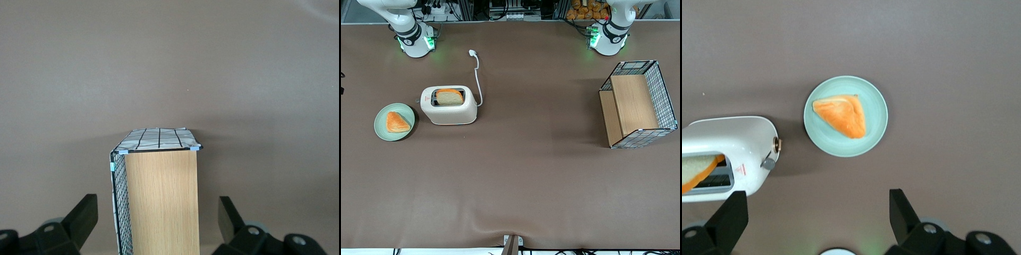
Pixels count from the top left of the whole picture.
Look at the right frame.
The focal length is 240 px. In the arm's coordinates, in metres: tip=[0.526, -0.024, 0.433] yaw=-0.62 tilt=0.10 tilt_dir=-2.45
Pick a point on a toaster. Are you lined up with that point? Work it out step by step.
Toaster: pixel (727, 139)
Spot straight below the gripper: (837, 86)
Gap right in the picture ≈ -0.206 m
Gap up in the picture ≈ -0.075 m
Picture right, in the arm's axes = (cos(yaw), sin(yaw)) = (cos(-0.62), sin(-0.62)) = (0.814, -0.581)
Picture up, in the arm's axes = (-sin(yaw), cos(yaw)) = (0.581, 0.814)
Move = gap right × picture right + gap up × picture up = -0.206 × (0.814, -0.581) + (-0.075) × (0.581, 0.814) = (-0.211, 0.059) m
Goal = tip + move = (0.526, -0.024) + (-0.211, 0.059) = (0.315, 0.035) m
Distance to move = √((-0.211)² + 0.059²) = 0.219 m
Lined up (within 0.02 m)? 0.219 ≥ 0.02, so no
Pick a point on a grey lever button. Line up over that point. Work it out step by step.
Grey lever button: pixel (768, 164)
Spot straight below the gripper: (837, 86)
Gap right in the picture ≈ -0.135 m
Gap up in the picture ≈ -0.131 m
Picture right, in the arm's axes = (cos(yaw), sin(yaw)) = (cos(-0.62), sin(-0.62)) = (0.814, -0.581)
Picture up, in the arm's axes = (-sin(yaw), cos(yaw)) = (0.581, 0.814)
Move = gap right × picture right + gap up × picture up = -0.135 × (0.814, -0.581) + (-0.131) × (0.581, 0.814) = (-0.186, -0.028) m
Goal = tip + move = (0.526, -0.024) + (-0.186, -0.028) = (0.340, -0.052) m
Distance to move = √((-0.186)² + (-0.028)²) = 0.188 m
Already lined up (within 0.02 m)? 0.188 ≥ 0.02, so no
